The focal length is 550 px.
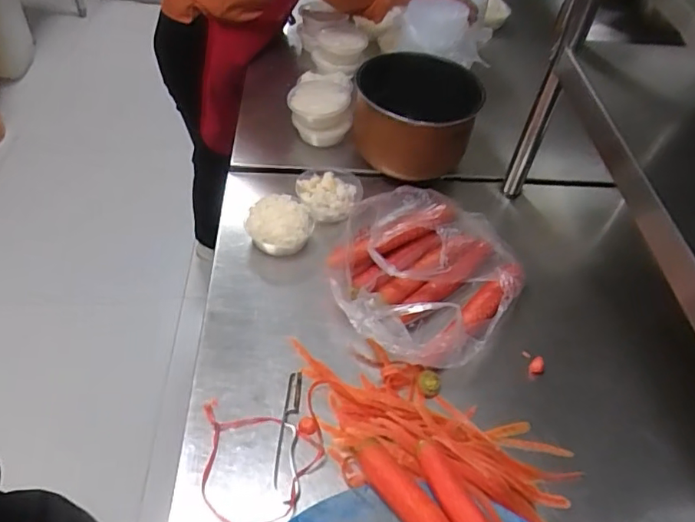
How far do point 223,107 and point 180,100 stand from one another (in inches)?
6.90

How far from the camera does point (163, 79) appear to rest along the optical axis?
140.1cm

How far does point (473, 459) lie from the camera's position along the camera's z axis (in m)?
0.632

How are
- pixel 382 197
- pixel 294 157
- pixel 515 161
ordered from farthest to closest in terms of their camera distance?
pixel 294 157
pixel 515 161
pixel 382 197

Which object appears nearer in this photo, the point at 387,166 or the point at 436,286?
the point at 436,286

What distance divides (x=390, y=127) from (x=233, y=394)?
52.6cm

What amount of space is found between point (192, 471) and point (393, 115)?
24.50 inches

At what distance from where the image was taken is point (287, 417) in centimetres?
68.9

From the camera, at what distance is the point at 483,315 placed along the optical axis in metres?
0.785

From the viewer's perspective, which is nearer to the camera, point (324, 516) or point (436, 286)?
point (324, 516)

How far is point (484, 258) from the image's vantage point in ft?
2.617

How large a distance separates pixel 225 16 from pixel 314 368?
0.810 metres

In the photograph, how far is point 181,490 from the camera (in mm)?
636

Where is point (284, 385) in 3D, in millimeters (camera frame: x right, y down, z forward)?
(-83, 163, 714)

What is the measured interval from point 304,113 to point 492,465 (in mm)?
676

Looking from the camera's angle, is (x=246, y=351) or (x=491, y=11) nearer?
(x=246, y=351)

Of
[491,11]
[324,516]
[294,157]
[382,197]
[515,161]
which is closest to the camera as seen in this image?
[324,516]

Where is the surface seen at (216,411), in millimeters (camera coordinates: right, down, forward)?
(-166, 190, 692)

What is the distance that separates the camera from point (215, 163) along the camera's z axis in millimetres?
1464

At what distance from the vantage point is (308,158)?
3.570 ft

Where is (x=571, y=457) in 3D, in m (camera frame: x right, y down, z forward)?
(0.282, 0.248, 0.689)

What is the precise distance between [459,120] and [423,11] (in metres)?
0.312

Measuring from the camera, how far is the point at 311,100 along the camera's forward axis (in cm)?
100.7
